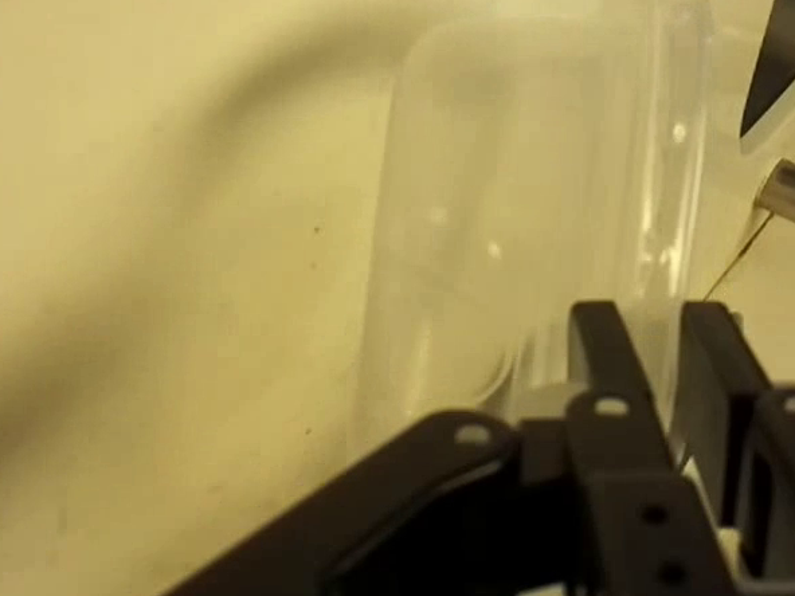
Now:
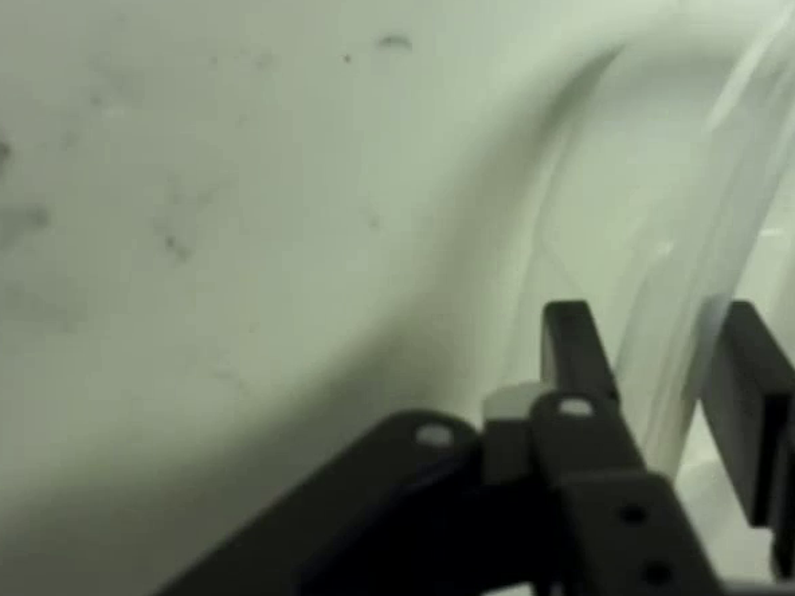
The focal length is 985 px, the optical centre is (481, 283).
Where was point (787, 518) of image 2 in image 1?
on the gripper
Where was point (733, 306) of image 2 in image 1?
moved
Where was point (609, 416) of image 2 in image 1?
on the gripper
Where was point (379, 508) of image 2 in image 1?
on the gripper
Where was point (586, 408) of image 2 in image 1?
on the gripper
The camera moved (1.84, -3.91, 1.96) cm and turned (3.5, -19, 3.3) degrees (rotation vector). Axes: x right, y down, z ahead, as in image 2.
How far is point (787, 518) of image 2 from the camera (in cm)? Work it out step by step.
Same point in image 1: it moves with the camera, so can't triangulate
Depth by eye ~ 13.2 cm
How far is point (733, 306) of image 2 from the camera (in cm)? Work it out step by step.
Same point in image 1: it moved, so can't triangulate
Depth by eye ~ 16.4 cm
